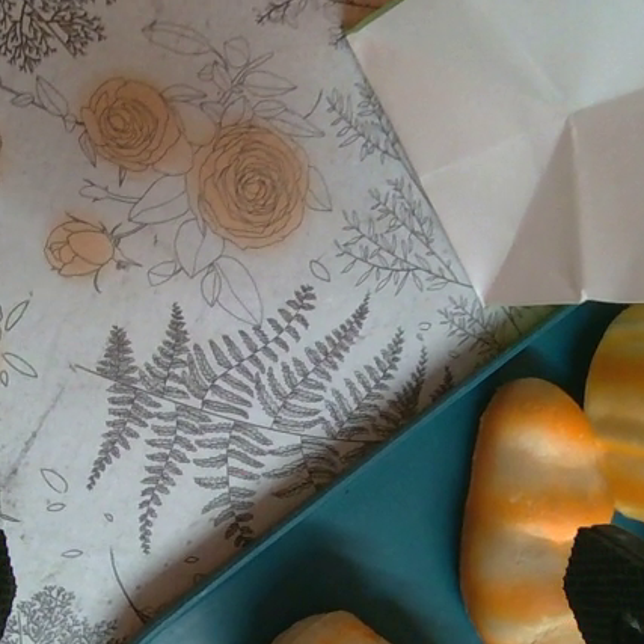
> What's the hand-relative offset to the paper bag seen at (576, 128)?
right by 8.1 centimetres; up by 5.6 centimetres; forward by 10.5 centimetres
